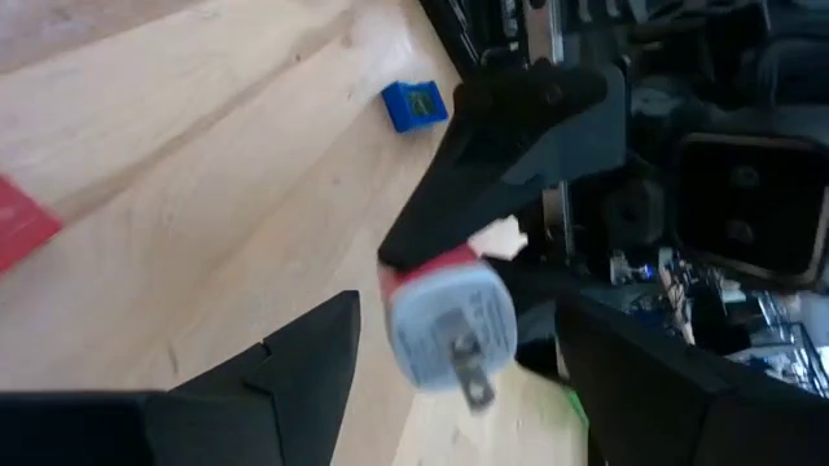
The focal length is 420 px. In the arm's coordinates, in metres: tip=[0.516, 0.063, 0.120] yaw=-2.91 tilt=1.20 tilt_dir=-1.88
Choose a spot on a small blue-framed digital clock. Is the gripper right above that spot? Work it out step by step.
Small blue-framed digital clock: pixel (412, 101)
Going straight down, the gripper lands at: (458, 305)
Gap right in the image ≈ 0.080 m (as if seen from straight overhead; perspective puts the point's pixel left of the landing spot)
Gap up in the image ≈ 0.211 m
Image right, in the arm's axes = (cos(yaw), sin(yaw)) = (cos(-2.91), sin(-2.91)) = (-0.973, -0.230)
Image up, in the arm's axes = (-sin(yaw), cos(yaw)) = (0.230, -0.973)
Move = gap right × image right + gap up × image up = 0.080 × (-0.973, -0.230) + 0.211 × (0.230, -0.973) = (-0.029, -0.224) m
Goal = tip + move = (0.516, 0.063) + (-0.029, -0.224) = (0.487, -0.161) m
Distance to move = √((-0.029)² + (-0.224)²) = 0.226 m
Lined up (within 0.02 m)? 0.226 ≥ 0.02, so no
